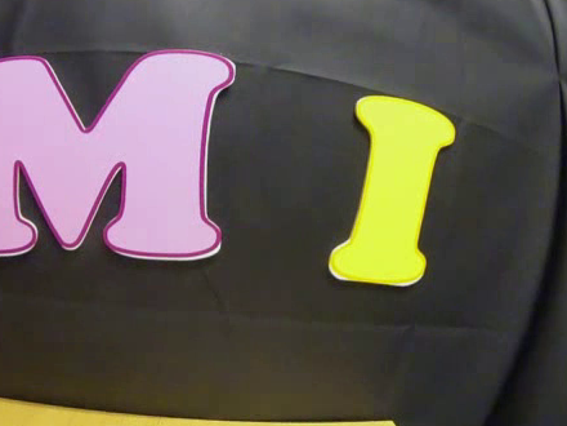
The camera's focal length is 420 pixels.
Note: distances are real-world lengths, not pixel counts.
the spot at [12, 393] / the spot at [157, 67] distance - 0.586 m
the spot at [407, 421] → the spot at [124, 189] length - 0.636 m
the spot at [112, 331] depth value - 0.502 m
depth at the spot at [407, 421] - 0.630 m
